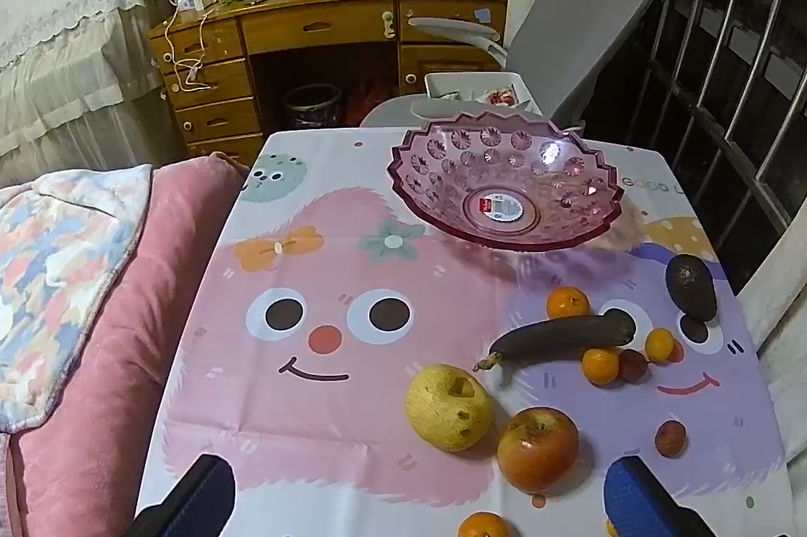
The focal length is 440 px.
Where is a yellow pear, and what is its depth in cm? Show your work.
Position in the image: (446, 403)
Edges: (415, 376), (479, 439)
Size in pixels = sqrt((479 - 415)^2 + (439 - 376)^2) = 90 px
Real size ≈ 7.2 cm
Depth = focal length * real size / size in pixels = 440 * 7.2 / 90 = 35.2 cm
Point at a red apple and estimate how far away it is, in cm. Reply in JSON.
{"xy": [538, 442], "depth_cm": 31.9}
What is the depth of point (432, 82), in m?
1.004
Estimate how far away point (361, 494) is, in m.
0.354
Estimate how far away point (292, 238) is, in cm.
51.8
